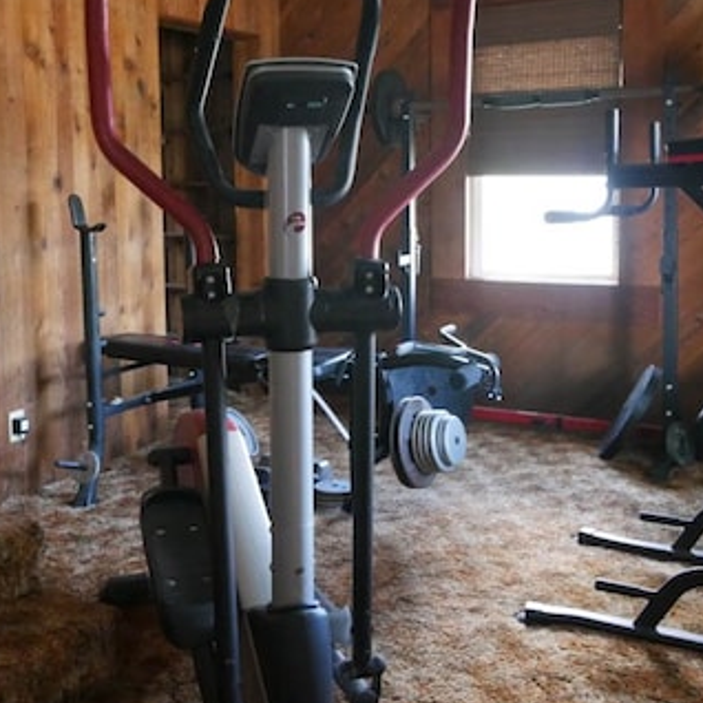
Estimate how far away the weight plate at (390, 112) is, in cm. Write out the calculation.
Opposite edges: (394, 69), (384, 145)
Actual span ≈ 36.6 cm
Span in pixels = √((394 - 384)² + (145 - 69)²) = 77 px
Focal length ≈ 900 px
Depth = focal length × actual span / span in pixels = 900 × 36.6 / 77 = 427.8 cm
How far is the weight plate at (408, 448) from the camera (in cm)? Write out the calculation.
Opposite edges: (408, 397), (413, 489)
Actual span ≈ 32.2 cm
Span in pixels = √((413 - 408)² + (489 - 397)²) = 92 px
Depth = focal length × actual span / span in pixels = 900 × 32.2 / 92 = 315.0 cm
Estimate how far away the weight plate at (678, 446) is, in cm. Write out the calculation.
Opposite edges: (674, 420), (680, 468)
Actual span ≈ 19.7 cm
Span in pixels = √((680 - 674)² + (468 - 420)²) = 48 px
Depth = focal length × actual span / span in pixels = 900 × 19.7 / 48 = 369.4 cm
